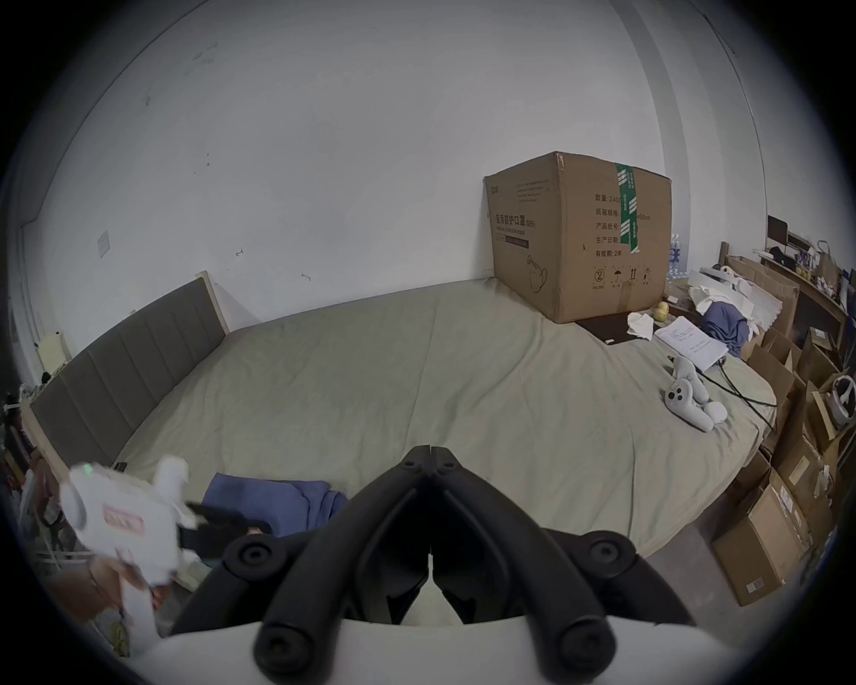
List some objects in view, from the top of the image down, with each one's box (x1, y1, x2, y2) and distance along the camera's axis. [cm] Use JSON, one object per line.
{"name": "large cardboard box", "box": [486, 152, 671, 323], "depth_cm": 57.5}
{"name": "crumpled white tissue", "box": [627, 312, 654, 341], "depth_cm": 58.5}
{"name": "dark blue cloth", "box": [202, 473, 347, 536], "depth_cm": 25.9}

